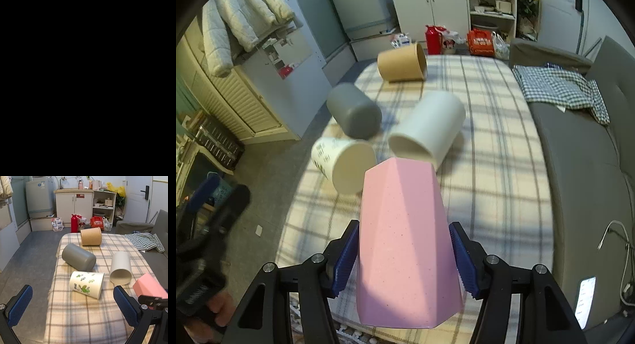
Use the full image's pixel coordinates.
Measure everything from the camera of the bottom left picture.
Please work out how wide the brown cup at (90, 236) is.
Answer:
92 mm
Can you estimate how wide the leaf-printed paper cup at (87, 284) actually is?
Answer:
59 mm
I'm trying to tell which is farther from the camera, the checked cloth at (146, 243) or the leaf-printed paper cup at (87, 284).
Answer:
The checked cloth
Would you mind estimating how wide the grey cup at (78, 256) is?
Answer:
69 mm
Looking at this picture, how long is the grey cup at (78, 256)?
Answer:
115 mm
